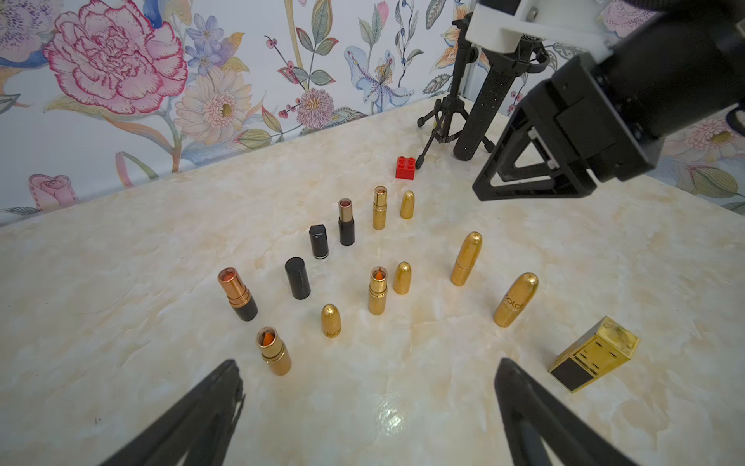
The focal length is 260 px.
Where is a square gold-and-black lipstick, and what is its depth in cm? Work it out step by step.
Location: (592, 354)
Opposite edges: (562, 384), (627, 330)
Apparent size = √((627 − 562)² + (384 − 330)²) = 85 px
Real size ≈ 7.4 cm
Distance from the camera = focal length × real size / apparent size = 260 × 7.4 / 85 = 22.6 cm
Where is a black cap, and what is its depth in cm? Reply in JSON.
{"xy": [297, 278], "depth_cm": 27.1}
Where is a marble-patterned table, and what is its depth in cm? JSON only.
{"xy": [121, 282], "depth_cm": 30.5}
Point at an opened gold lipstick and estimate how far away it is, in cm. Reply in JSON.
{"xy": [274, 352], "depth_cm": 21.2}
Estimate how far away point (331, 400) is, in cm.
22.9
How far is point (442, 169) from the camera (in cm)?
47.8
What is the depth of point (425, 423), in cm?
21.9
